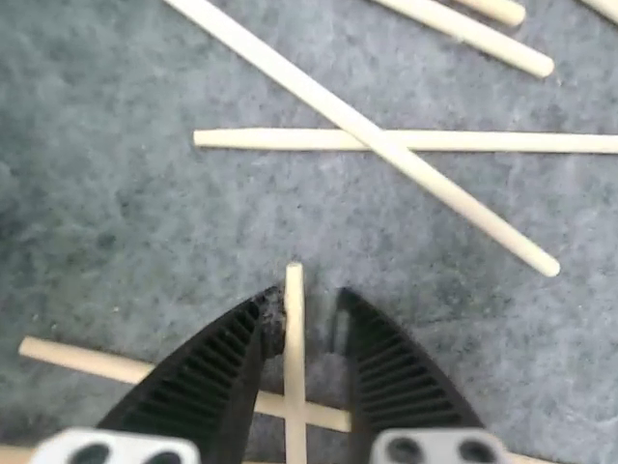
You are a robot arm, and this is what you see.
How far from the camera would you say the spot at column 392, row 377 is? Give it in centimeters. approx. 9.4 centimeters
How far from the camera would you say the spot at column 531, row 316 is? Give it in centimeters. approx. 14.9 centimeters
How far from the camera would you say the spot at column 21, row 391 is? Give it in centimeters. approx. 11.8 centimeters
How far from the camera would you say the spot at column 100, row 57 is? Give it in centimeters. approx. 11.1 centimeters
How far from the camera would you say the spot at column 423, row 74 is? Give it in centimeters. approx. 12.8 centimeters
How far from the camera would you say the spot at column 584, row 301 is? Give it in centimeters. approx. 15.2 centimeters
